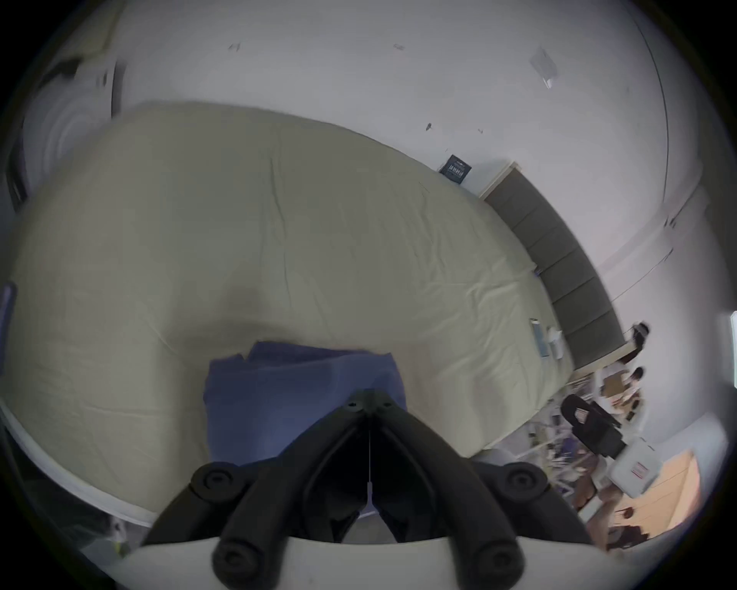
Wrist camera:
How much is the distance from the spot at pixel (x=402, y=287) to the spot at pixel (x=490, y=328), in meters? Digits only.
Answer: 0.317
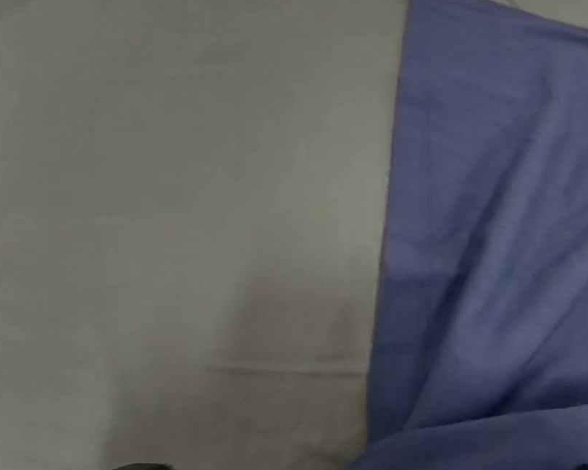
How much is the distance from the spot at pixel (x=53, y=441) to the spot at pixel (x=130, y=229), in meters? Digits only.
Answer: 0.093
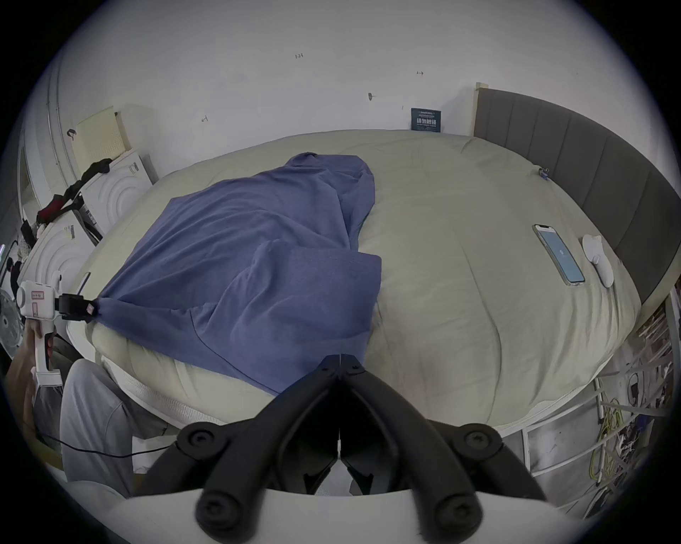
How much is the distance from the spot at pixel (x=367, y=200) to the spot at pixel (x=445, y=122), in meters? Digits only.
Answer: 1.036
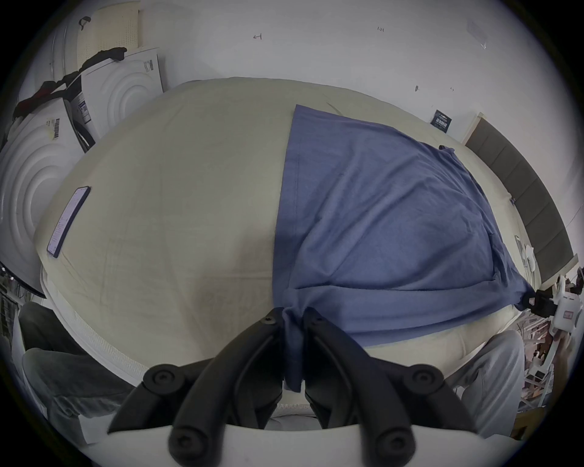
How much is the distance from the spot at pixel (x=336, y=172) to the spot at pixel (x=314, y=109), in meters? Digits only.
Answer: 0.257
